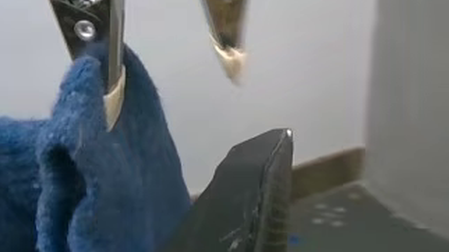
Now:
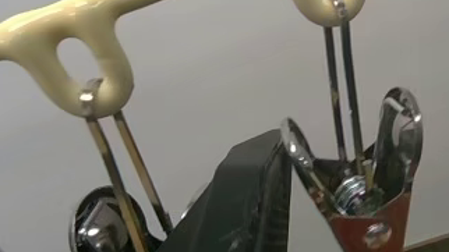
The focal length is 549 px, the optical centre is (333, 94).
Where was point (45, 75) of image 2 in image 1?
moved
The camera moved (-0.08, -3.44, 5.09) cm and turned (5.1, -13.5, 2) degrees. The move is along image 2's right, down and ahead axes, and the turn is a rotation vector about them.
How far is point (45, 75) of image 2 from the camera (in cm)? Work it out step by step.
In image 1: it moved, so can't triangulate
Depth ~ 11.2 cm
